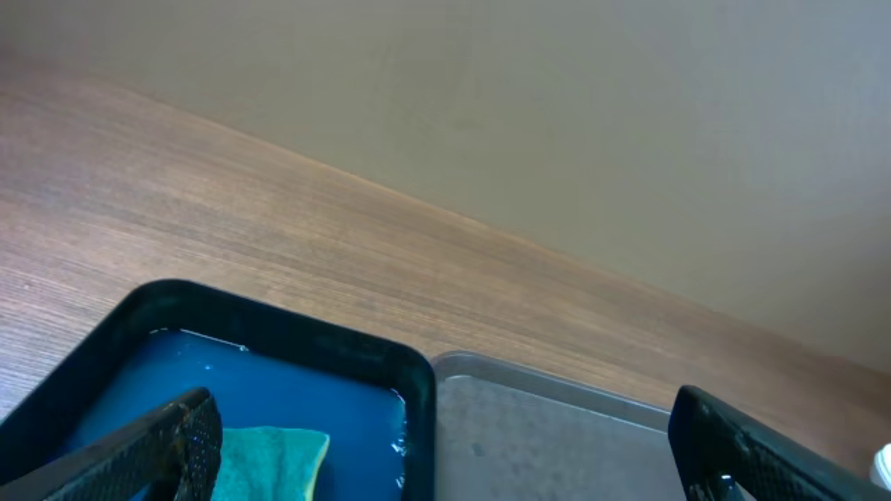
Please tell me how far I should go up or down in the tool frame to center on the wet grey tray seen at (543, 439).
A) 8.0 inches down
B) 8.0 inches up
A) 8.0 inches down
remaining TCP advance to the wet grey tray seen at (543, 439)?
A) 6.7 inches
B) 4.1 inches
A) 6.7 inches
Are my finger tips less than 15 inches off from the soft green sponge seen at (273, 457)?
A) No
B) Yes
B) Yes
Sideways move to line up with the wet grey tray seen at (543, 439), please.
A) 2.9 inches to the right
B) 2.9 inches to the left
A) 2.9 inches to the right
